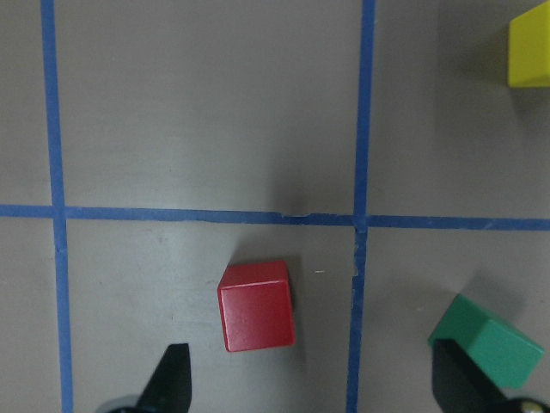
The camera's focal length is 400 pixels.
Query: If some code reports x(the red block at x=253, y=290) > x(the green block at x=504, y=353) for this photo, which way across the image, right or left, does its x-axis run?
Result: left
Query: With image x growing to the right, if the target is the yellow block at x=529, y=29 and the gripper is at the red block at x=253, y=290, is the error (target x minus gripper x) positive or negative?
Result: positive
Query: The green block at x=504, y=353 would end up on which side, left or right, if the picture were turned through 180°?
Result: left
Query: If objects in the photo were listed from top to bottom, which of the green block at x=504, y=353 or the yellow block at x=529, y=29 would come earlier?
Result: the yellow block
